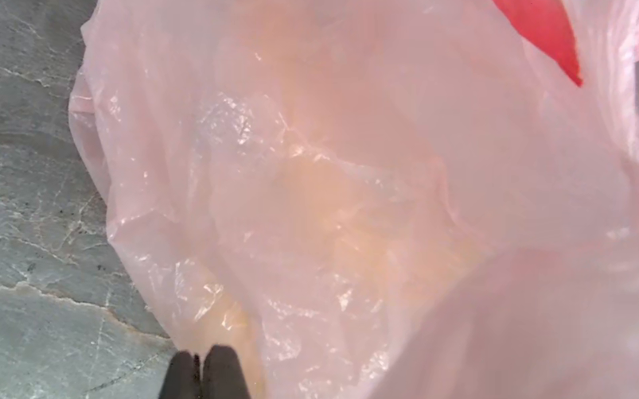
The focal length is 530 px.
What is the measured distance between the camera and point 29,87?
0.21 m

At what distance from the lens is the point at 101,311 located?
224mm

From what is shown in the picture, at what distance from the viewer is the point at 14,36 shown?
207 mm

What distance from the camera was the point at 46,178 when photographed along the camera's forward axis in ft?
0.70

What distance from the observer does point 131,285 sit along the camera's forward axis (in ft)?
0.75

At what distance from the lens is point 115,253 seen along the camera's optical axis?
0.23 m

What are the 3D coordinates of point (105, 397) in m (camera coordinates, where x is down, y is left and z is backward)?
(0.076, 0.090, -0.225)

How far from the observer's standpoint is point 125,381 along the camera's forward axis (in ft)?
0.75

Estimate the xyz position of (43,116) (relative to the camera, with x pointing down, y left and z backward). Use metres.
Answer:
(-0.033, 0.120, -0.213)

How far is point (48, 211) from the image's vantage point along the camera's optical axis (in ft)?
0.70

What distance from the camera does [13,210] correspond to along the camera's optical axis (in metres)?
0.21
